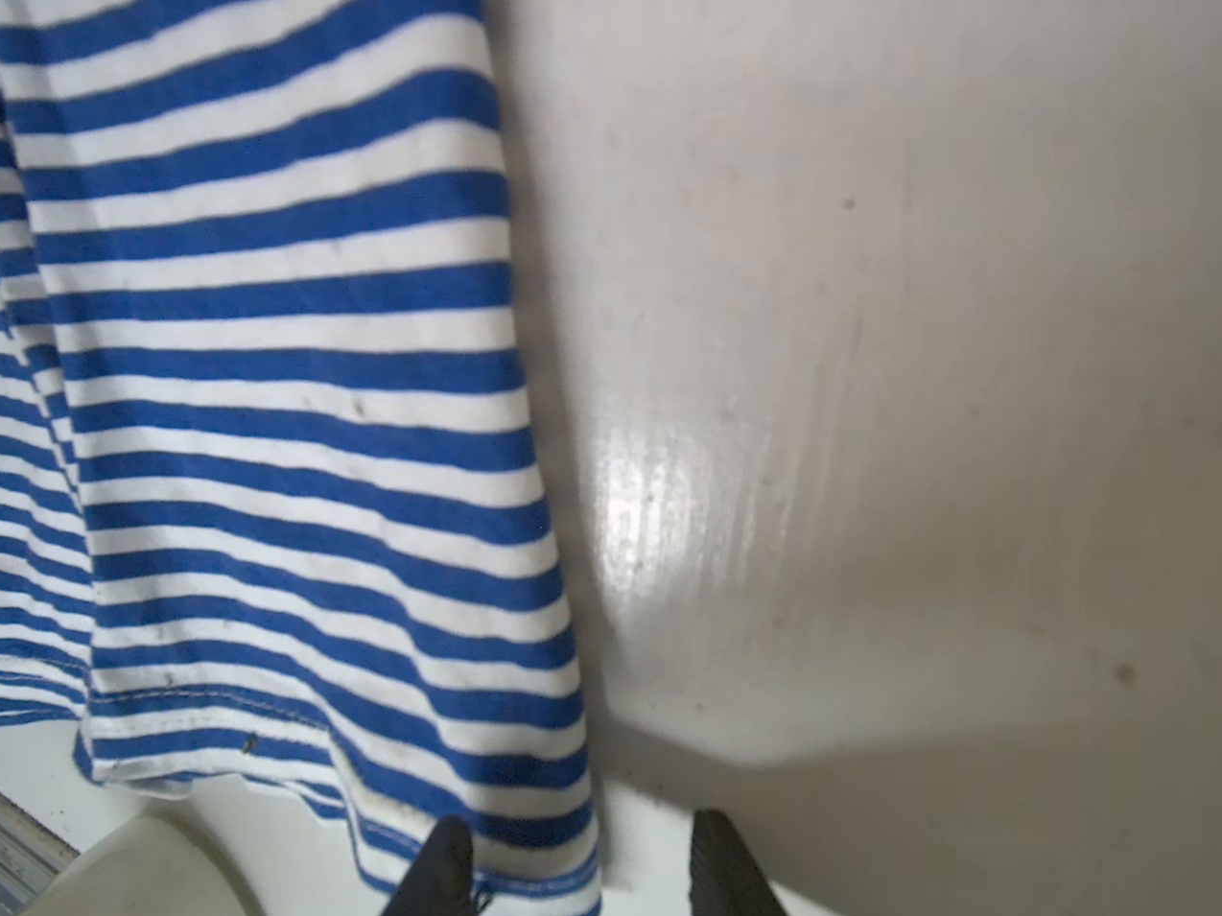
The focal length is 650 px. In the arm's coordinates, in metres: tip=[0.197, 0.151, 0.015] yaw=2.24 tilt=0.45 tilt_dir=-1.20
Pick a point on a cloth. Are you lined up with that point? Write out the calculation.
Cloth: pixel (131, 152)
Where the gripper would land: (587, 823)
Error right in the image ≈ -0.076 m
Error up in the image ≈ 0.092 m
Image right, in the arm's axes = (cos(yaw), sin(yaw)) = (cos(2.24), sin(2.24)) = (-0.620, 0.784)
Image up, in the arm's axes = (-sin(yaw), cos(yaw)) = (-0.784, -0.620)
Move = error right * image right + error up * image up = -0.076 * (-0.620, 0.784) + 0.092 * (-0.784, -0.620) = (-0.025, -0.117) m
Goal = tip + move = (0.197, 0.151) + (-0.025, -0.117) = (0.172, 0.034) m
Distance to move = sqrt((-0.025)^2 + (-0.117)^2) = 0.120 m
Lined up (within 0.02 m)? 0.120 >= 0.02, so no
